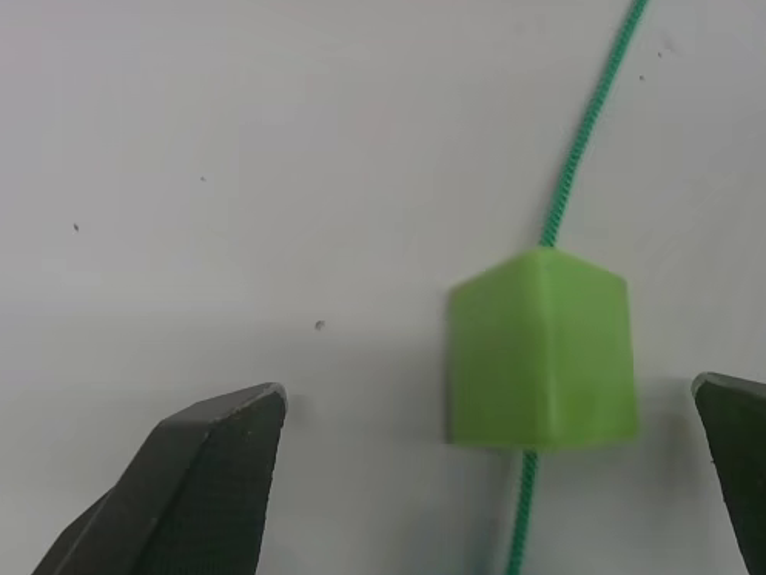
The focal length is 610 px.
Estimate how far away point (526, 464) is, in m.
0.103
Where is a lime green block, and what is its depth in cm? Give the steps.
Pixel: (540, 330)
Edges: (540, 248), (544, 447)
Apparent span = sqrt((544 - 540)^2 + (447 - 248)^2) = 199 px
Actual span: about 2.8 cm
Distance from the camera = focal length * actual span / apparent span = 610 * 2.8 / 199 = 8.6 cm
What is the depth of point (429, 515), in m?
0.104
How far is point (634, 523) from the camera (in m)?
0.100
